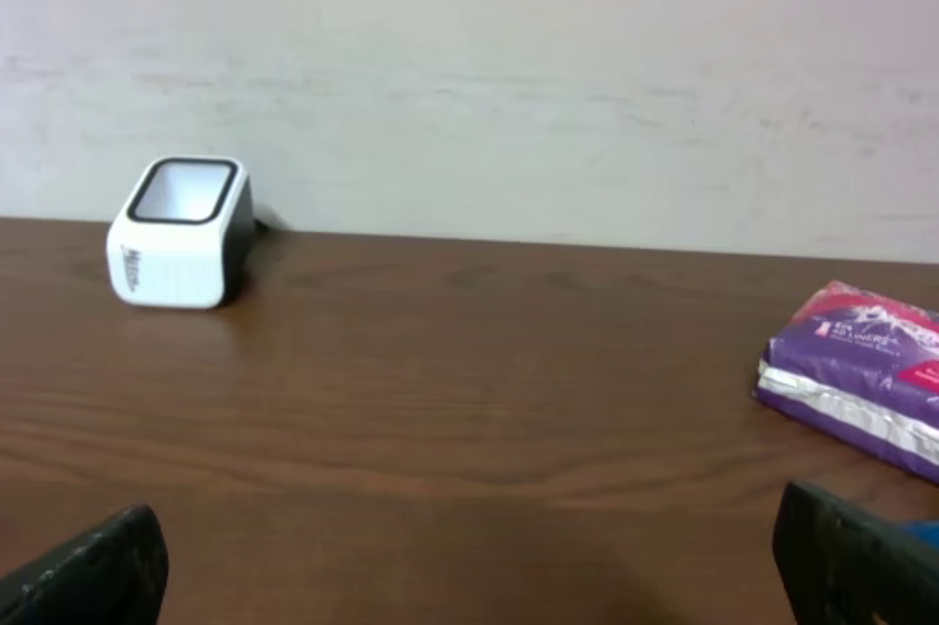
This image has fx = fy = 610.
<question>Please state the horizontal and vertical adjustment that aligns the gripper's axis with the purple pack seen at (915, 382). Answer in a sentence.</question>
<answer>The alignment correction needed for the purple pack seen at (915, 382) in the gripper's own frame is 10.1 in to the right and 3.8 in down.</answer>
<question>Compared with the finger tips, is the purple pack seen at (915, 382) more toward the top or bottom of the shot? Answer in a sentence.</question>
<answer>The purple pack seen at (915, 382) is nearer the top of the shot than the finger tips.</answer>
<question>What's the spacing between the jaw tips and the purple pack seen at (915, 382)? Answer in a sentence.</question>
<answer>From the end effector fingertips to the purple pack seen at (915, 382) it is 14.0 in.</answer>
